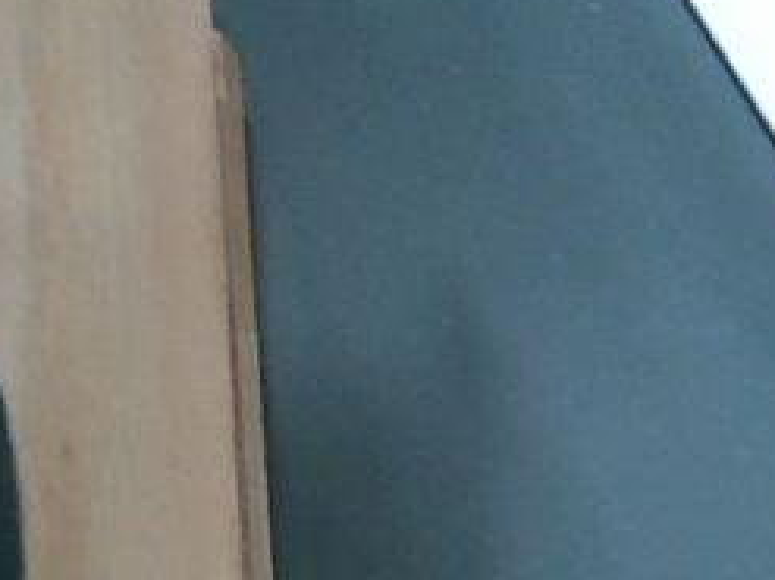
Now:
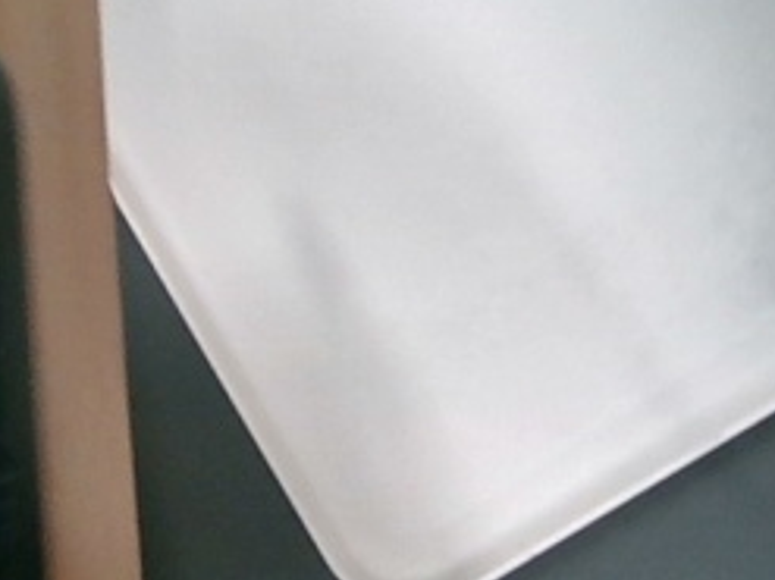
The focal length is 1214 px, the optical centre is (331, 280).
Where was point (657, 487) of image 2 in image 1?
out of view
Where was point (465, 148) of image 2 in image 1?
out of view
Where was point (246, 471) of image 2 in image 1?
out of view
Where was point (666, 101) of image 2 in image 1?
out of view
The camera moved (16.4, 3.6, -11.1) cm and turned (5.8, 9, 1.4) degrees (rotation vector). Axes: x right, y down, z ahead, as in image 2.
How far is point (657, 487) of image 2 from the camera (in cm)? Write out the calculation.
In image 1: out of view, so can't triangulate
Depth by eye ≈ 39.6 cm
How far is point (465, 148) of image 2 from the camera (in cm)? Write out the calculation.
In image 1: out of view, so can't triangulate
Depth by eye ≈ 41.8 cm
